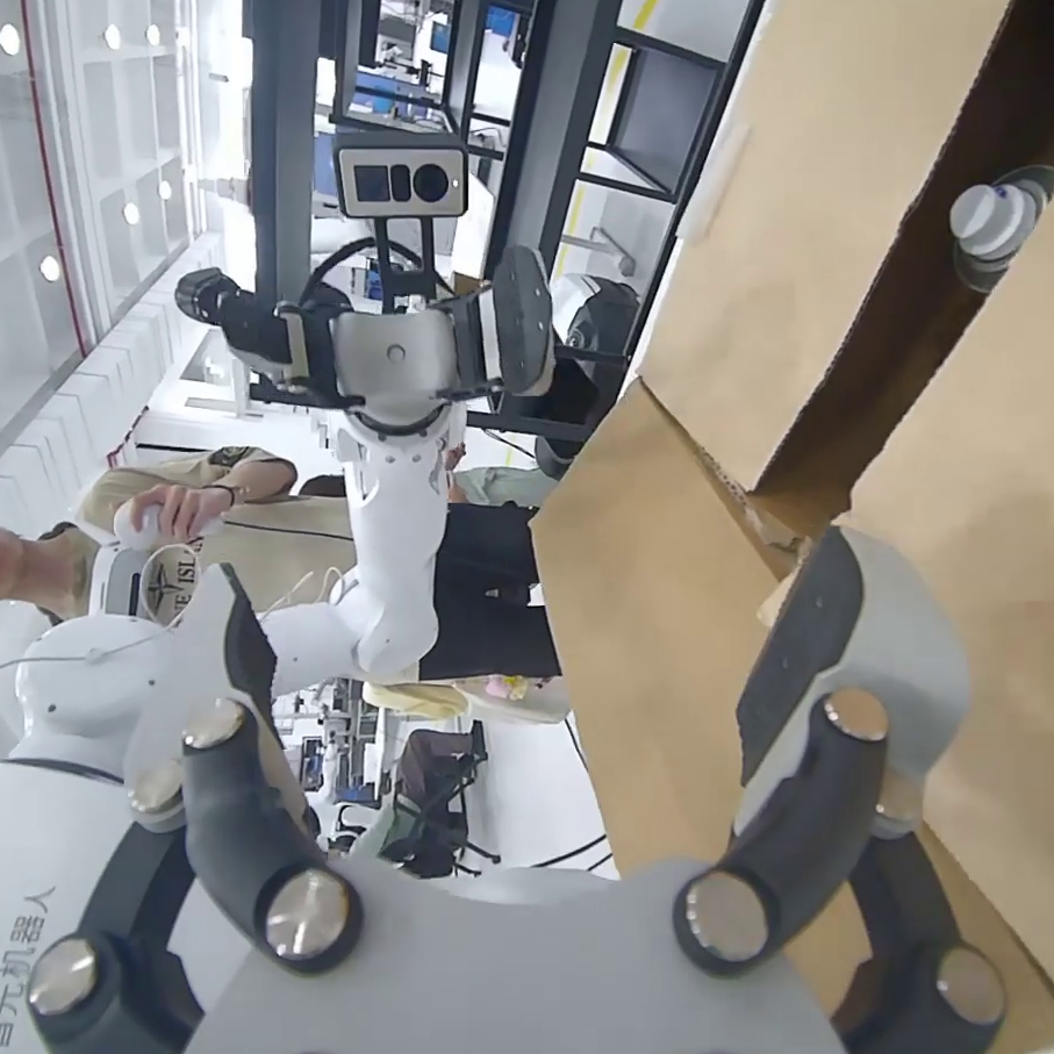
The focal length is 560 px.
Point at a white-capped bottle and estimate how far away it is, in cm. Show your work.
Pixel: (989, 219)
Edge pixels: (956, 271), (1027, 167)
Apparent size = √((1027 − 956)² + (271 − 167)²) = 126 px
Actual size ≈ 3.7 cm
Depth = focal length × actual size / apparent size = 560 × 3.7 / 126 = 16.4 cm
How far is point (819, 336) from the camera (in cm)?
20.1
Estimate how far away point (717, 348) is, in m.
0.252
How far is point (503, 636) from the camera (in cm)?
100.8
